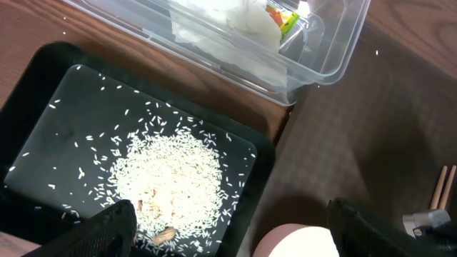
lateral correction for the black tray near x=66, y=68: left
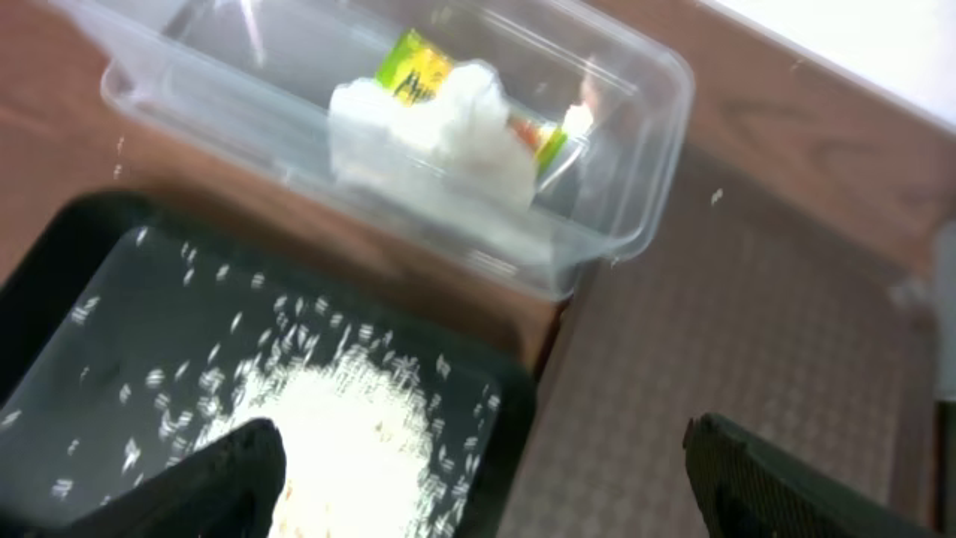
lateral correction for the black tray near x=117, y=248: left
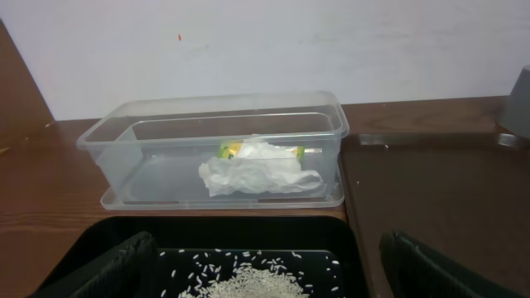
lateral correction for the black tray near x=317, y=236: right
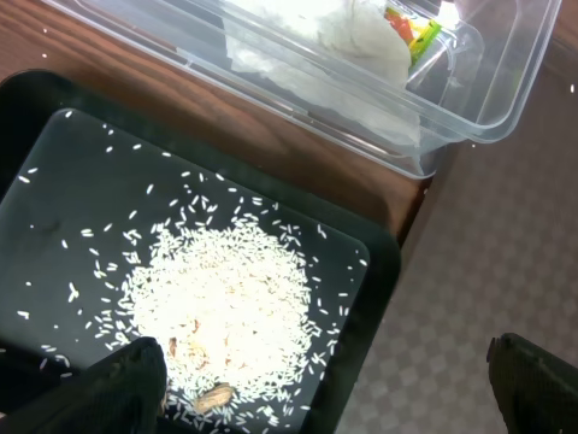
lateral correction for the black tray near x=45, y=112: left
